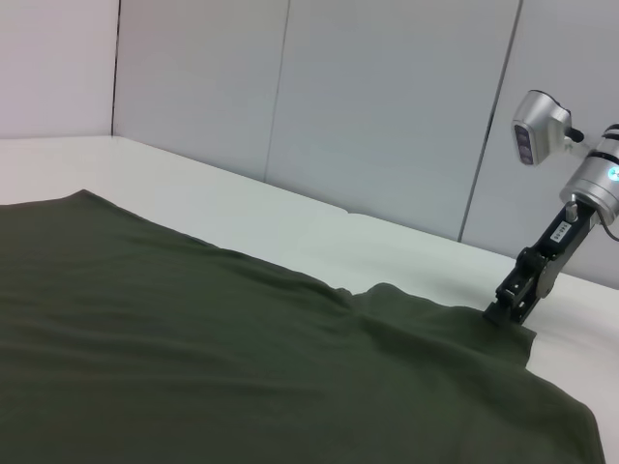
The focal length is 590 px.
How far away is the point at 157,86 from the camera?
112.5cm

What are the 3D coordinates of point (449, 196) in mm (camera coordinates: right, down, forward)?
(221, -59, 894)

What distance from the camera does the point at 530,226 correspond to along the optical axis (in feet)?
2.77

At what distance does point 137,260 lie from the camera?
2.037 feet

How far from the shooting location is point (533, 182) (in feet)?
2.73

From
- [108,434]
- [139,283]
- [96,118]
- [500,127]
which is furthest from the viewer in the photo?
[96,118]

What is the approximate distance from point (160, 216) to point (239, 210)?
12.9 centimetres

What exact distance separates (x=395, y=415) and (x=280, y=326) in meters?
0.14

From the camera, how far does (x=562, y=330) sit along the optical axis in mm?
632

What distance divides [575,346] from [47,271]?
1.710 feet

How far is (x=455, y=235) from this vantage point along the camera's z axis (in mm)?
899

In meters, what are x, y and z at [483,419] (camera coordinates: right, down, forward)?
(0.133, 0.136, 0.438)

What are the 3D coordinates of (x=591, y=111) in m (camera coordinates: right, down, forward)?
(0.377, -0.162, 0.778)

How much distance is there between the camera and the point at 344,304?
0.59m

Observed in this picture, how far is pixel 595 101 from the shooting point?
0.77m

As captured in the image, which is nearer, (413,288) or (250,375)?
(250,375)

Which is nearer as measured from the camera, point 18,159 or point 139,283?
point 139,283

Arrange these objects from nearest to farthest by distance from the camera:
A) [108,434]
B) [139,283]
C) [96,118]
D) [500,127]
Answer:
[108,434] → [139,283] → [500,127] → [96,118]

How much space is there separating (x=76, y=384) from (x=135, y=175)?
0.59 metres

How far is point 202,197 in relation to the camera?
892mm

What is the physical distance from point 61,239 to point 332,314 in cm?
30.8

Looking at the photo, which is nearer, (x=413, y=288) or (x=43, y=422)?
(x=43, y=422)

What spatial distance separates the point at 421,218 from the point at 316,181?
0.19m
